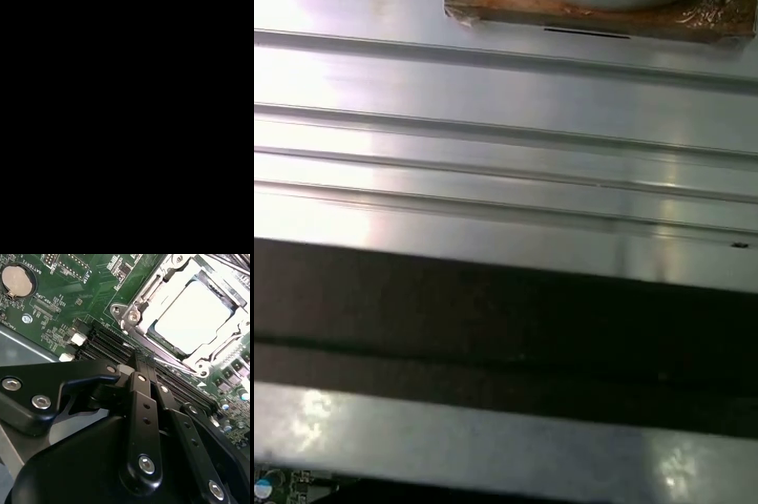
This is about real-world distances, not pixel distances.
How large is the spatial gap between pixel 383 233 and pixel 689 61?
0.183 metres

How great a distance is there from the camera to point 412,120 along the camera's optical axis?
217 mm

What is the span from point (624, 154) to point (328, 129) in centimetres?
15.5

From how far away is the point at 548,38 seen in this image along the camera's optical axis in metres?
0.217

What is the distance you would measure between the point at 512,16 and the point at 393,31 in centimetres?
6.3

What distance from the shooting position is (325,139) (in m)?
0.217

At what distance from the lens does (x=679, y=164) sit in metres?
0.217

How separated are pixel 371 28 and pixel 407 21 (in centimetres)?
1.9

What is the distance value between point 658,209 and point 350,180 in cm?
16.1

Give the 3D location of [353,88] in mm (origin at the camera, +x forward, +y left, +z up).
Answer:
(217, 80, 85)

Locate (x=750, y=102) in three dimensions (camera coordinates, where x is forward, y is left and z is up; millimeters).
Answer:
(216, -127, 78)

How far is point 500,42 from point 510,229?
3.83 inches

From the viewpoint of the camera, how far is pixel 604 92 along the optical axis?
0.217 meters

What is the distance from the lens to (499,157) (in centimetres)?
21.7

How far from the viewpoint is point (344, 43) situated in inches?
8.57

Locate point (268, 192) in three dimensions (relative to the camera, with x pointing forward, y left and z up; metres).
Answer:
(0.216, 0.124, 0.031)

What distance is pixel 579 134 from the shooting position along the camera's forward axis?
0.710ft

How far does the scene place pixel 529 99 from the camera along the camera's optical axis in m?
0.217
